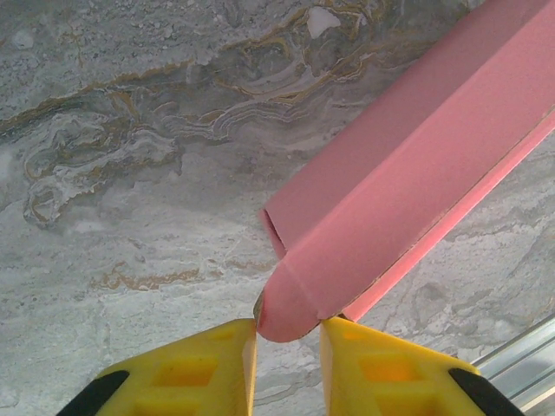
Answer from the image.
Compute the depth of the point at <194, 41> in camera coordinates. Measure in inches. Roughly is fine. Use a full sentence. From where the picture was taken, the point at <194, 41> is about 8 in away.
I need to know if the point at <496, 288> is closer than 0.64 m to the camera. Yes
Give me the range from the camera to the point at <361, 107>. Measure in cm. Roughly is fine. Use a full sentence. The distance between the lens and the point at <361, 107> is 23 cm.
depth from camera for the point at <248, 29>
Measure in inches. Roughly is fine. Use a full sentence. Seen from the camera, the point at <248, 29> lies at a depth of 8 in.
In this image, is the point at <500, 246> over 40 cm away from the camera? No
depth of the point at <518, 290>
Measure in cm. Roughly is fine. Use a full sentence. The camera is separated from the point at <518, 290> by 28 cm.
